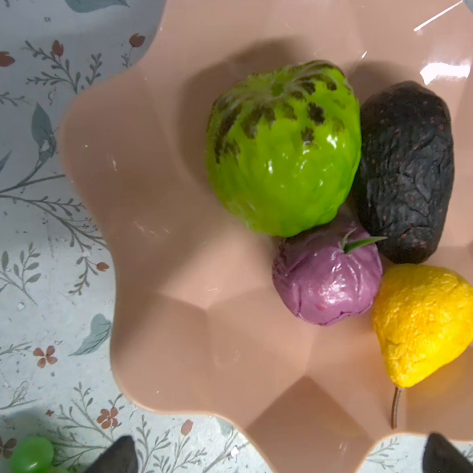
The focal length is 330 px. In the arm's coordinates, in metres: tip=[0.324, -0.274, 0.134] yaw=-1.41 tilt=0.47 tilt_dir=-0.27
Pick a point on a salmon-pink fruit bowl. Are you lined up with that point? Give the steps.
Salmon-pink fruit bowl: pixel (214, 349)
Going straight down, the gripper lands at: (244, 358)
Error right in the picture ≈ -0.016 m
Error up in the picture ≈ 0.007 m
Picture right, in the arm's axes = (cos(yaw), sin(yaw)) = (cos(-1.41), sin(-1.41)) = (0.160, -0.987)
Picture up, in the arm's axes = (-sin(yaw), cos(yaw)) = (0.987, 0.160)
Move = error right × picture right + error up × picture up = -0.016 × (0.160, -0.987) + 0.007 × (0.987, 0.160) = (0.004, 0.017) m
Goal = tip + move = (0.324, -0.274) + (0.004, 0.017) = (0.328, -0.257) m
Length of the move = √(0.004² + 0.017²) = 0.017 m
Lined up (within 0.02 m)? 0.017 < 0.02, so yes
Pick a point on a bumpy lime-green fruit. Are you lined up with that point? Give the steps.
Bumpy lime-green fruit: pixel (282, 130)
Going straight down, the gripper lands at: (244, 358)
Error right in the picture ≈ 0.010 m
Error up in the picture ≈ 0.098 m
Picture right, in the arm's axes = (cos(yaw), sin(yaw)) = (cos(-1.41), sin(-1.41)) = (0.160, -0.987)
Picture up, in the arm's axes = (-sin(yaw), cos(yaw)) = (0.987, 0.160)
Move = error right × picture right + error up × picture up = 0.010 × (0.160, -0.987) + 0.098 × (0.987, 0.160) = (0.098, 0.006) m
Goal = tip + move = (0.324, -0.274) + (0.098, 0.006) = (0.422, -0.268) m
Length of the move = √(0.098² + 0.006²) = 0.098 m
Lined up (within 0.02 m)? 0.098 ≥ 0.02, so no
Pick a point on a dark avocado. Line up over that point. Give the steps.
Dark avocado: pixel (402, 187)
Going straight down, the gripper lands at: (244, 358)
Error right in the picture ≈ 0.076 m
Error up in the picture ≈ 0.084 m
Picture right, in the arm's axes = (cos(yaw), sin(yaw)) = (cos(-1.41), sin(-1.41)) = (0.160, -0.987)
Picture up, in the arm's axes = (-sin(yaw), cos(yaw)) = (0.987, 0.160)
Move = error right × picture right + error up × picture up = 0.076 × (0.160, -0.987) + 0.084 × (0.987, 0.160) = (0.095, -0.062) m
Goal = tip + move = (0.324, -0.274) + (0.095, -0.062) = (0.419, -0.336) m
Length of the move = √(0.095² + (-0.062)²) = 0.113 m
Lined up already (within 0.02 m)? 0.113 ≥ 0.02, so no
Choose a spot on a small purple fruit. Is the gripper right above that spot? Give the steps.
Small purple fruit: pixel (328, 264)
Going straight down, the gripper lands at: (244, 358)
Error right in the picture ≈ 0.037 m
Error up in the picture ≈ 0.049 m
Picture right, in the arm's axes = (cos(yaw), sin(yaw)) = (cos(-1.41), sin(-1.41)) = (0.160, -0.987)
Picture up, in the arm's axes = (-sin(yaw), cos(yaw)) = (0.987, 0.160)
Move = error right × picture right + error up × picture up = 0.037 × (0.160, -0.987) + 0.049 × (0.987, 0.160) = (0.054, -0.029) m
Goal = tip + move = (0.324, -0.274) + (0.054, -0.029) = (0.378, -0.303) m
Length of the move = √(0.054² + (-0.029)²) = 0.061 m
Lined up (within 0.02 m)? 0.061 ≥ 0.02, so no
